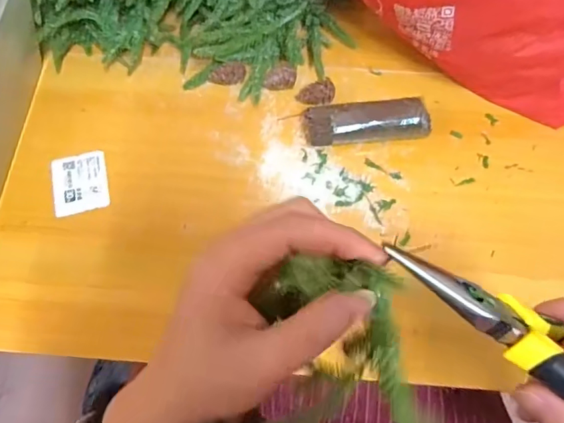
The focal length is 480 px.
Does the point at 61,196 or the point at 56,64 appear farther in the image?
the point at 56,64

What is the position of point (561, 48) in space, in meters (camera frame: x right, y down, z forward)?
(0.238, -0.139, 0.413)

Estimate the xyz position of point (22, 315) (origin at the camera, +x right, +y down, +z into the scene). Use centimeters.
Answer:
(-21.9, 8.8, 40.8)

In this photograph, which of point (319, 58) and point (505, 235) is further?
point (319, 58)

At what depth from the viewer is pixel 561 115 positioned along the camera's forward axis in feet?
1.511

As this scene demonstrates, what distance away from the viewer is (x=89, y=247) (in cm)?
43.0

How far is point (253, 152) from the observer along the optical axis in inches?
18.00

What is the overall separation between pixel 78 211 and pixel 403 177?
29.9 cm

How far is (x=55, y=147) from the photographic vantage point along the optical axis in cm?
46.4

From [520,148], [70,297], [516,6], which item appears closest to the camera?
[516,6]

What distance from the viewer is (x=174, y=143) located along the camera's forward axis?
465 mm

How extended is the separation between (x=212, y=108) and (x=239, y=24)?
0.082 meters

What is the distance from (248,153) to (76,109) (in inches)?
7.06

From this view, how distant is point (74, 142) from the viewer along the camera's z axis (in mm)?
469

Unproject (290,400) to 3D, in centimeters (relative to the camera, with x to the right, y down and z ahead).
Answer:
(0.9, 18.4, 47.1)

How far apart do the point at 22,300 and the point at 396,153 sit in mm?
357

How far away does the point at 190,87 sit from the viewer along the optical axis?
487mm

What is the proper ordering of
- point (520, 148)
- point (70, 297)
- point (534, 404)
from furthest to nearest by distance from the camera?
1. point (520, 148)
2. point (70, 297)
3. point (534, 404)

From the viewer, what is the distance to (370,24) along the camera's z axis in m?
0.515

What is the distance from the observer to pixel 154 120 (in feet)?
1.562

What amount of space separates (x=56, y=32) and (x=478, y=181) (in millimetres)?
430

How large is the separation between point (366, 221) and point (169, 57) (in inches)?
10.36

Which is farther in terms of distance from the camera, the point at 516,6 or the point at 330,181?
the point at 330,181
